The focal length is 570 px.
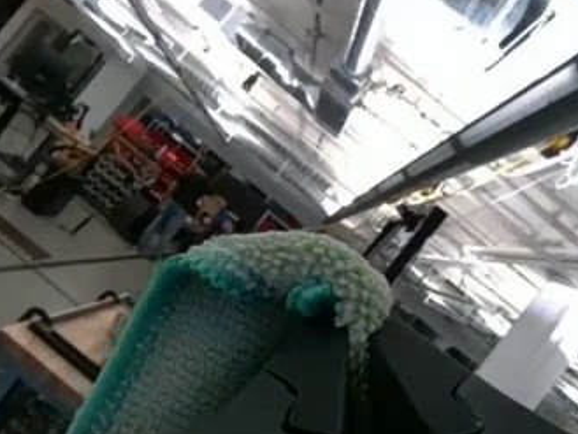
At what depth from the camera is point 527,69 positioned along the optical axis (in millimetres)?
2179

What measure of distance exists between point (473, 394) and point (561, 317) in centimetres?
405.5

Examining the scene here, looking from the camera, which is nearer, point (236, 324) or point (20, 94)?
point (236, 324)

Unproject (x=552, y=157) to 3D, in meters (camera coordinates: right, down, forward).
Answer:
(1.184, -0.267, 2.519)

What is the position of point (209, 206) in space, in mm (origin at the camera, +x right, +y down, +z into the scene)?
(-729, -94, 5316)

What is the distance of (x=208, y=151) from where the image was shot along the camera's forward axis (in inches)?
210.06

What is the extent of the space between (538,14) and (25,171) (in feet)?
15.997

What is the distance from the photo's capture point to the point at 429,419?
6.3cm

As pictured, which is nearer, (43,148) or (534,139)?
(534,139)

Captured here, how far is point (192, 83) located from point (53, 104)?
132.7 cm

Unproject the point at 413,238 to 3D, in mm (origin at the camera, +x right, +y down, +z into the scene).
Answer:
(386, 66, 1748)

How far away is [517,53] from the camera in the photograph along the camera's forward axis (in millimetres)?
2139

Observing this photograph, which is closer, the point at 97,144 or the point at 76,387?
the point at 76,387

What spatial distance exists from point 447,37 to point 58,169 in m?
4.050

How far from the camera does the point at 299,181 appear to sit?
16.145ft

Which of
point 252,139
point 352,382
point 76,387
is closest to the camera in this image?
point 352,382

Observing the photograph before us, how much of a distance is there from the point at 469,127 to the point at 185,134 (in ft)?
11.665

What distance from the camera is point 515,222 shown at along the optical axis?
3.782 metres

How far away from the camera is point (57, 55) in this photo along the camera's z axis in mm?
5211

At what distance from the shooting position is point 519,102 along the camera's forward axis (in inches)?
70.25

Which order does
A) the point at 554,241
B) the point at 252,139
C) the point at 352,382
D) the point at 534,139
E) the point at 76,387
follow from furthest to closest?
the point at 252,139, the point at 554,241, the point at 534,139, the point at 76,387, the point at 352,382

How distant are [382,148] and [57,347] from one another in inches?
120.63

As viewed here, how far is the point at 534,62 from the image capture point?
6.873ft
